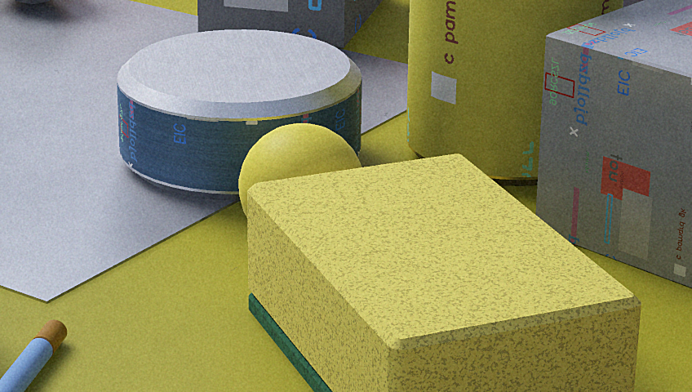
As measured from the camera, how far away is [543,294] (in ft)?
1.535

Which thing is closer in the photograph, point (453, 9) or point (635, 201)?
point (635, 201)

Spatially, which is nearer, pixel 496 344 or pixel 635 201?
pixel 496 344

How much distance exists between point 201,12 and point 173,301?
249 millimetres

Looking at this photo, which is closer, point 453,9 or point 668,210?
point 668,210

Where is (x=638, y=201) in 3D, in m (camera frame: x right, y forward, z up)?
(0.090, 0.569, -0.002)

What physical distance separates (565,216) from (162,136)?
13.6 cm

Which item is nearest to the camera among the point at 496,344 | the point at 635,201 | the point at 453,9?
the point at 496,344

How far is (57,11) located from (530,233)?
36.6cm

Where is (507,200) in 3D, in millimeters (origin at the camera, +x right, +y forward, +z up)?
(46, 523, -1)

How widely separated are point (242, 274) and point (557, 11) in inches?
5.46

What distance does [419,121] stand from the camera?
25.44 inches

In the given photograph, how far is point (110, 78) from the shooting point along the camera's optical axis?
0.731m

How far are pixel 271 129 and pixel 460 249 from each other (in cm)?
13.4

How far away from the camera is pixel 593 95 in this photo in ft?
1.869

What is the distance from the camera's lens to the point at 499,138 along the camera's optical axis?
24.69 inches

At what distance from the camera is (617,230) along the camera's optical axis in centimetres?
57.8

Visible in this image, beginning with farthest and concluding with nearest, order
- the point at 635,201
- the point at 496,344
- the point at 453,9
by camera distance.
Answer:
the point at 453,9 > the point at 635,201 > the point at 496,344

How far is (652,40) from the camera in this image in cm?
57.1

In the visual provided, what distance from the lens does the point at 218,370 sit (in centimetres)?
51.4

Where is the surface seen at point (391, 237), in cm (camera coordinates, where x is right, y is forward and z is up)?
(1.2, 49.9, -1.1)

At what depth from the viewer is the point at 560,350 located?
462mm

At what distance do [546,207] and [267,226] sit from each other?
0.116 meters
